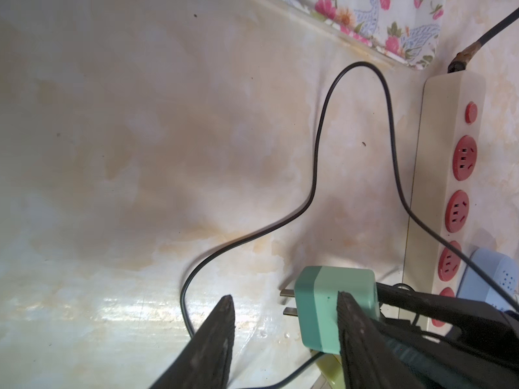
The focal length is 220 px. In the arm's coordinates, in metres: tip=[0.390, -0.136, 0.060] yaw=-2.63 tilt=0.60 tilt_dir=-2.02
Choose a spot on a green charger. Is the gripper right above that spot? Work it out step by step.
Green charger: at (319, 302)
Going straight down, the gripper lands at: (246, 265)
Error right in the picture ≈ 0.031 m
Error up in the picture ≈ -0.015 m
Picture right, in the arm's axes = (cos(yaw), sin(yaw)) = (cos(-2.63), sin(-2.63)) = (-0.872, -0.490)
Picture up, in the arm's axes = (-sin(yaw), cos(yaw)) = (0.490, -0.872)
Move = error right × picture right + error up × picture up = 0.031 × (-0.872, -0.490) + (-0.015) × (0.490, -0.872) = (-0.034, -0.002) m
Goal = tip + move = (0.390, -0.136) + (-0.034, -0.002) = (0.356, -0.138) m
Length of the move = √((-0.034)² + (-0.002)²) = 0.034 m
Lined up (within 0.02 m)? 0.034 ≥ 0.02, so no
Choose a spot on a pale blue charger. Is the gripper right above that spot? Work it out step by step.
Pale blue charger: at (480, 283)
Going straight down, the gripper lands at: (246, 265)
Error right in the picture ≈ 0.304 m
Error up in the picture ≈ -0.090 m
Picture right, in the arm's axes = (cos(yaw), sin(yaw)) = (cos(-2.63), sin(-2.63)) = (-0.872, -0.490)
Picture up, in the arm's axes = (-sin(yaw), cos(yaw)) = (0.490, -0.872)
Move = error right × picture right + error up × picture up = 0.304 × (-0.872, -0.490) + (-0.090) × (0.490, -0.872) = (-0.309, -0.070) m
Goal = tip + move = (0.390, -0.136) + (-0.309, -0.070) = (0.081, -0.206) m
Length of the move = √((-0.309)² + (-0.070)²) = 0.317 m
Lined up (within 0.02 m)? 0.317 ≥ 0.02, so no
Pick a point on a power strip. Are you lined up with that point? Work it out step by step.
Power strip: at (435, 151)
Going straight down, the gripper lands at: (246, 265)
Error right in the picture ≈ 0.167 m
Error up in the picture ≈ 0.065 m
Picture right, in the arm's axes = (cos(yaw), sin(yaw)) = (cos(-2.63), sin(-2.63)) = (-0.872, -0.490)
Picture up, in the arm's axes = (-sin(yaw), cos(yaw)) = (0.490, -0.872)
Move = error right × picture right + error up × picture up = 0.167 × (-0.872, -0.490) + 0.065 × (0.490, -0.872) = (-0.114, -0.139) m
Goal = tip + move = (0.390, -0.136) + (-0.114, -0.139) = (0.276, -0.275) m
Length of the move = √((-0.114)² + (-0.139)²) = 0.180 m
Lined up (within 0.02 m)? 0.180 ≥ 0.02, so no
